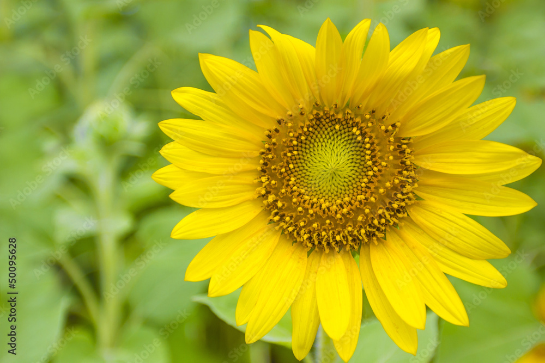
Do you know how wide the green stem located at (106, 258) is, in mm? 12 millimetres
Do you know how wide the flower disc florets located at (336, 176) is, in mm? 65 millimetres
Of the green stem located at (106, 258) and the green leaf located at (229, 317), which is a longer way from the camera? the green stem
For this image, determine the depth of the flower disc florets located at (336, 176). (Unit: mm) 264 millimetres
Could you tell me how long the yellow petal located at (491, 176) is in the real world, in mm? 48 millimetres
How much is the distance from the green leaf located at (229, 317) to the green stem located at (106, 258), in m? 0.113 metres
